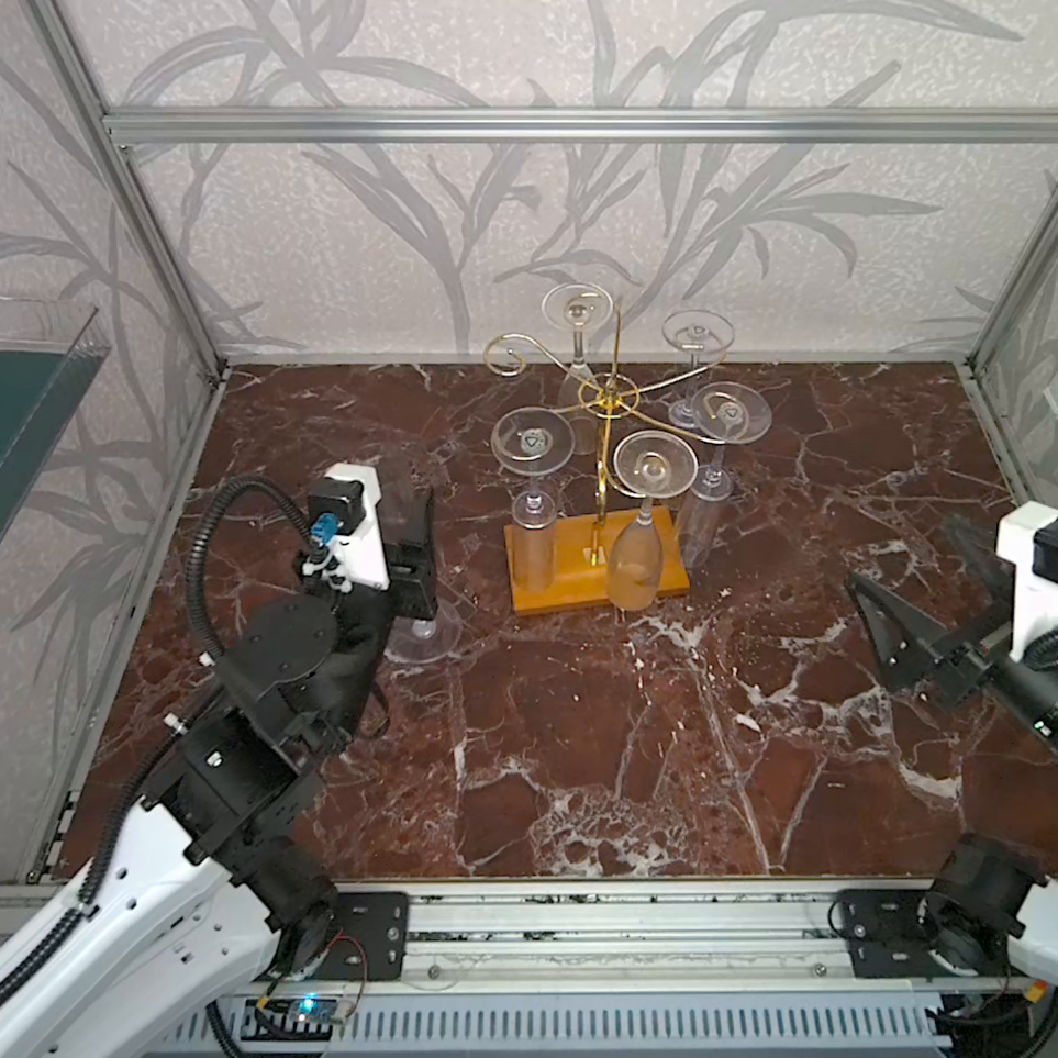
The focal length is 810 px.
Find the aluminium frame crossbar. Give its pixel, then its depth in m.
(121, 125), 0.953 m
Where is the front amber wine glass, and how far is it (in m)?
(653, 465), 0.689 m
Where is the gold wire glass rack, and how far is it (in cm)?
(609, 398), 76.0 cm
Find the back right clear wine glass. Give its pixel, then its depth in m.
(692, 333), 0.801 m
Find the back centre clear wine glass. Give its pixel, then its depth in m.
(580, 307), 0.812 m
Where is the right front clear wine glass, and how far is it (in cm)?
(726, 414), 72.0 cm
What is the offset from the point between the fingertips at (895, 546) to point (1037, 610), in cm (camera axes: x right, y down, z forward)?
4.2, 2.3, -10.2
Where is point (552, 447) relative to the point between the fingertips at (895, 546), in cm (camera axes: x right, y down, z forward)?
-24.8, -6.8, 12.0
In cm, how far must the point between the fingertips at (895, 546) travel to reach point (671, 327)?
31.9
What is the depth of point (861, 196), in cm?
106.9
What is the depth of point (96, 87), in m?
0.923
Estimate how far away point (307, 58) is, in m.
0.922
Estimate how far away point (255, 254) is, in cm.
112.7
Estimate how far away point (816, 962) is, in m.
0.739
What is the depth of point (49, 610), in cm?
89.8
